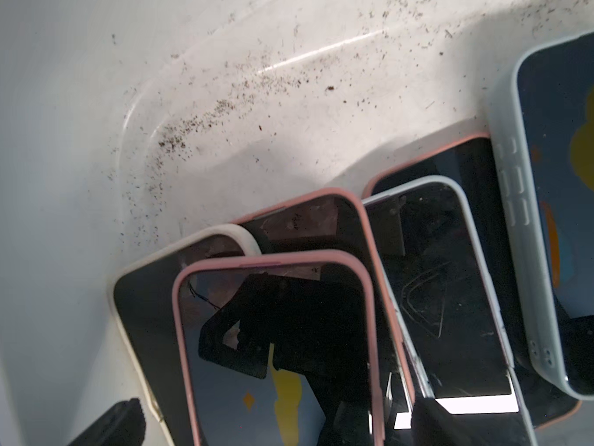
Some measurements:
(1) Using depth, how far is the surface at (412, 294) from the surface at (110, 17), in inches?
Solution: I'd say 6.0in.
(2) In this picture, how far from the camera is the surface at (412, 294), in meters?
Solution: Roughly 0.131m.
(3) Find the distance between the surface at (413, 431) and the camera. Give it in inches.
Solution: Approximately 3.9in.
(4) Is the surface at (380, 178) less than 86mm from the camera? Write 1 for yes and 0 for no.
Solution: 0
